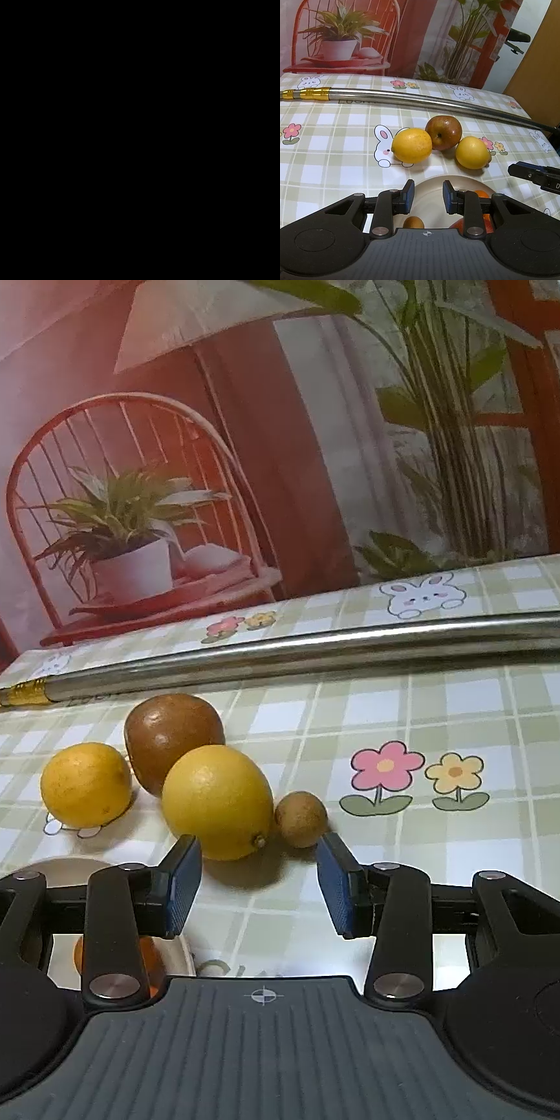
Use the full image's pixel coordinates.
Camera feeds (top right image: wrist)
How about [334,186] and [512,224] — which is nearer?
[512,224]

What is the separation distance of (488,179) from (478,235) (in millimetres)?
255

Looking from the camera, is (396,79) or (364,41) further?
(364,41)

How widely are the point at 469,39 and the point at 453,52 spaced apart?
93mm

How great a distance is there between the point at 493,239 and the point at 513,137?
43.2 centimetres

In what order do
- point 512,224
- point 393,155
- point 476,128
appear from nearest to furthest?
point 512,224 < point 393,155 < point 476,128

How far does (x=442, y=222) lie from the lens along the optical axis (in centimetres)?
20.3

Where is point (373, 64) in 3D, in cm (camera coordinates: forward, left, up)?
(58.9, 19.3, 30.7)

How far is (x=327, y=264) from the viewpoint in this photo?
3.6 cm

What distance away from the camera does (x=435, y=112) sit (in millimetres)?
382

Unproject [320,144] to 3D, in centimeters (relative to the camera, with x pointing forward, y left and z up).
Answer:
(24.1, 17.3, -0.6)

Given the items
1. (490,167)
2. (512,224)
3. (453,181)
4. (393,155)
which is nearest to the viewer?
(512,224)

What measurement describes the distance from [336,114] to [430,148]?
0.205 metres

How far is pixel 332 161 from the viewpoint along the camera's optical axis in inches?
8.97

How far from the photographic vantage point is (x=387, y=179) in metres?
0.235

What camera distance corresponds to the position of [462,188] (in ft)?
0.784

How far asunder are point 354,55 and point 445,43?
1.234ft

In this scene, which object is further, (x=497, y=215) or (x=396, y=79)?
(x=396, y=79)

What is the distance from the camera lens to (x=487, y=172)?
29.4cm

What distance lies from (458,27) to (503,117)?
0.429 metres

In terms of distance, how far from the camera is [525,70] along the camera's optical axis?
551mm

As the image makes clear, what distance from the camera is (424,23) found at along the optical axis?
0.502 m

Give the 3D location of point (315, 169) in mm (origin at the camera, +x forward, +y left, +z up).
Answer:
(208, 163, -45)
